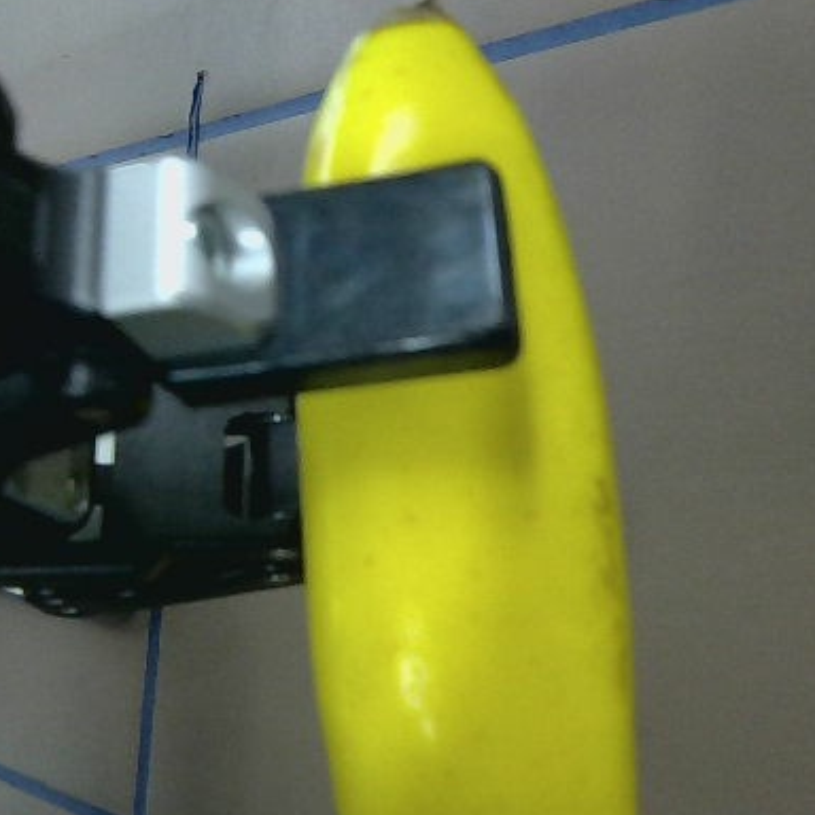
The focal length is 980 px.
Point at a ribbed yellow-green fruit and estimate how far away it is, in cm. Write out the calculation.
Location: (461, 493)
Edge pixels: (301, 477), (610, 454)
Span in the image = √((610 - 301)² + (477 - 454)²) = 310 px
True span ≈ 3.9 cm
Distance from the camera = focal length × true span / span in the image = 980 × 3.9 / 310 = 12.3 cm
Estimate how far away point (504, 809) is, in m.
0.110
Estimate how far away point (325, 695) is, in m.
0.120
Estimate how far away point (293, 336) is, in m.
0.108
